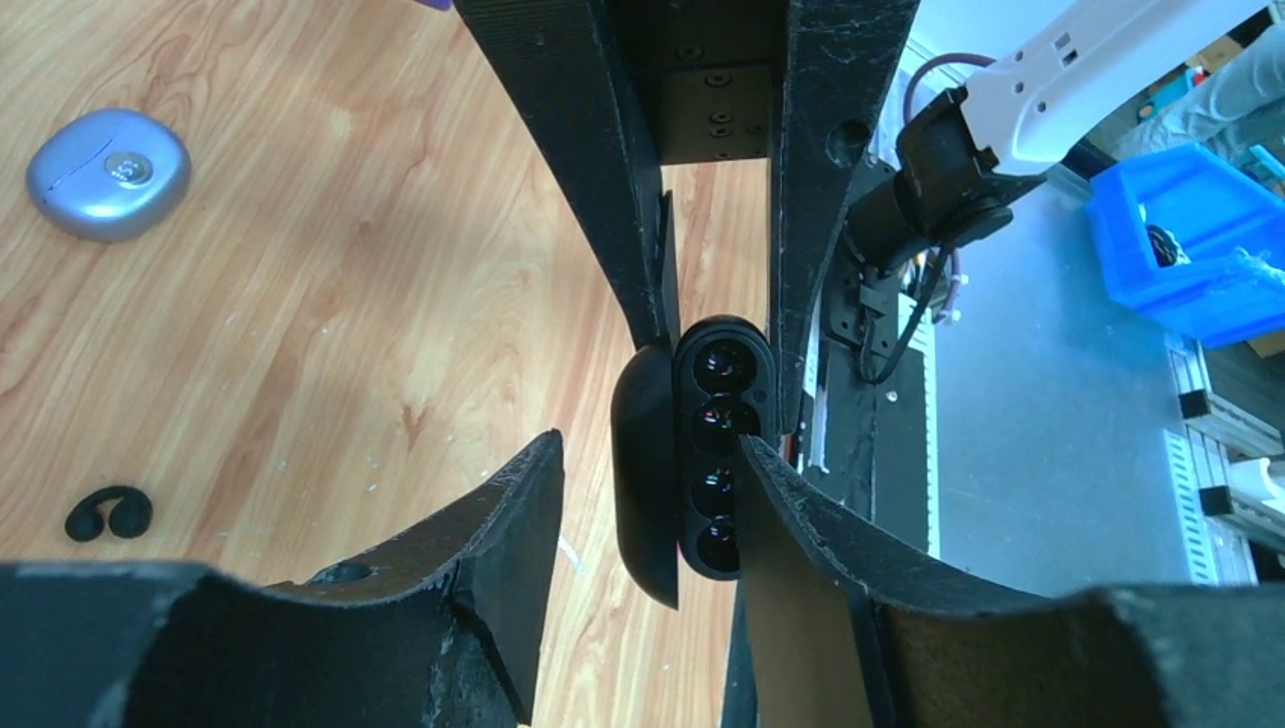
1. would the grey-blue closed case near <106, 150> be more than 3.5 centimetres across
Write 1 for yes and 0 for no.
1
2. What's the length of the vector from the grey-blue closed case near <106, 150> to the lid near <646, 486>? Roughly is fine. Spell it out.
Thirty centimetres.
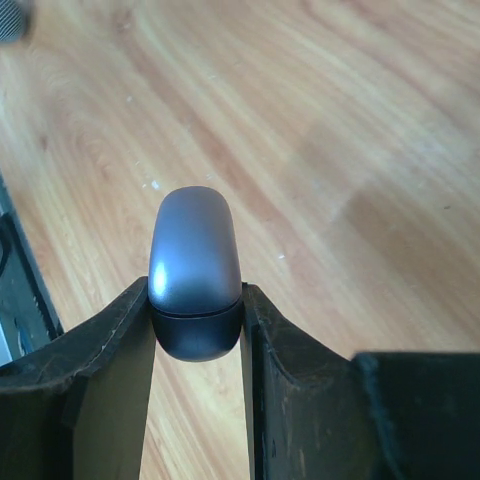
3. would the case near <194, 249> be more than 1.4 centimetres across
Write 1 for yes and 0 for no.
1
